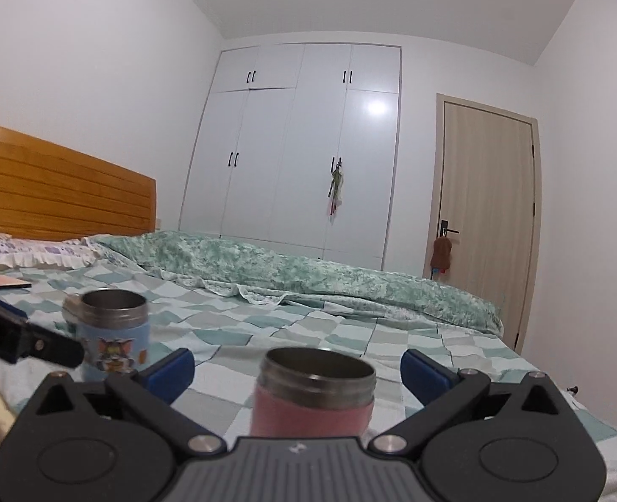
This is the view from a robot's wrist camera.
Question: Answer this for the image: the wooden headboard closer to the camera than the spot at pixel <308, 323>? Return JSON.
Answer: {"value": false}

